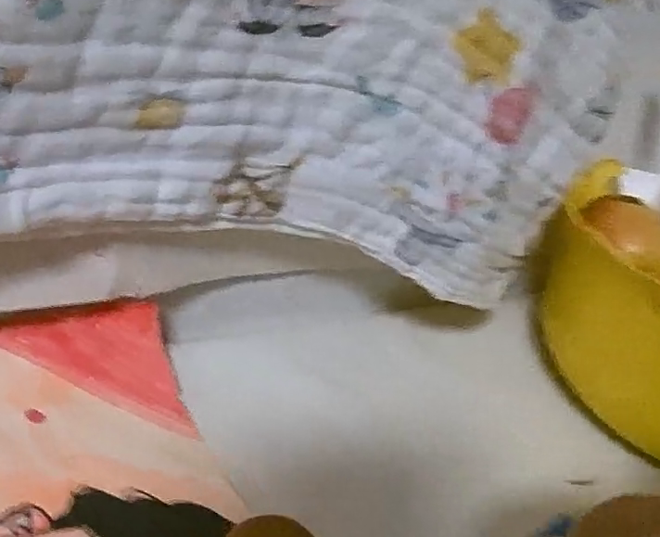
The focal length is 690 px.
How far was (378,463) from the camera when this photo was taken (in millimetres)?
274

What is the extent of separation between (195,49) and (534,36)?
0.132m

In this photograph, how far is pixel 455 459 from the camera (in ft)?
0.949

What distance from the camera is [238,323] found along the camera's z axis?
316 millimetres

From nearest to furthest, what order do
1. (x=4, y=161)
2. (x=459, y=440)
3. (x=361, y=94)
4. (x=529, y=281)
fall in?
(x=4, y=161)
(x=361, y=94)
(x=459, y=440)
(x=529, y=281)

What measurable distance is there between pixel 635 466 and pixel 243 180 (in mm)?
244

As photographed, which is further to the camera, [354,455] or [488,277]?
[488,277]

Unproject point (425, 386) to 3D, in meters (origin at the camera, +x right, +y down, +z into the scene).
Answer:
(0.047, 0.056, 0.328)

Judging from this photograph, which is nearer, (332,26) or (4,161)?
(4,161)

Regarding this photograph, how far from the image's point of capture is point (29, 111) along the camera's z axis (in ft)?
0.629

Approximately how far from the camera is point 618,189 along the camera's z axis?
37.4 cm

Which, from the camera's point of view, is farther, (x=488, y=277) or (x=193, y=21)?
(x=488, y=277)

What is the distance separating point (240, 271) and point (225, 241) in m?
0.023

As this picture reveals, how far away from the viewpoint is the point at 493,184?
27.9 cm

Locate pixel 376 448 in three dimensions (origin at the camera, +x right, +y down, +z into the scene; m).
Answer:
(0.020, 0.075, 0.282)

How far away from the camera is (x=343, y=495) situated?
253 millimetres

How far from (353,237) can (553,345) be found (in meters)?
0.141

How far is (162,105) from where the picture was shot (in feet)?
0.717

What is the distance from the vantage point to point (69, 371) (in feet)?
0.837

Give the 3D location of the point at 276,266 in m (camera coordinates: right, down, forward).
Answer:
(-0.024, -0.001, 0.314)

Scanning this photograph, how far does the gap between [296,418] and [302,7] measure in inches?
6.46

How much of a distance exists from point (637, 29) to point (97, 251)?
0.820ft

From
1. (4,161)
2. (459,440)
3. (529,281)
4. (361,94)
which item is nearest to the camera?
(4,161)
